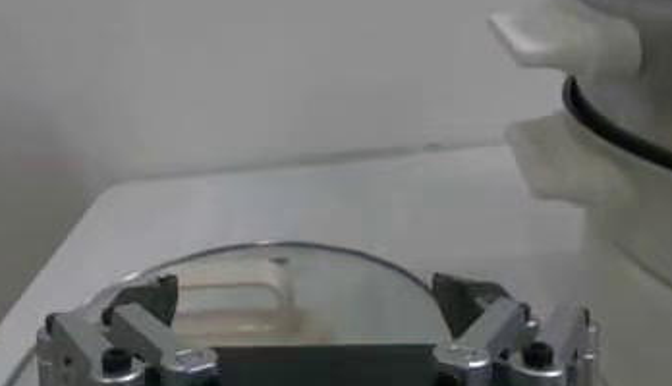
1. Say how far the cover near x=250, y=282 is from point x=634, y=76. Report lengths in inches. Digits only.
8.4
2. Which is further off, point x=248, y=112 or the cover near x=250, y=282?
point x=248, y=112
3. Does point x=242, y=307 fall at a range of less than 20 inches from the camera? (Y/N)
Y
4. What distance is point x=628, y=205 from the camera at? Report lengths in inches. Digits only.
10.9
5. how far point x=640, y=385 from point x=464, y=159
Report lengths in inches. Digits only.
13.9
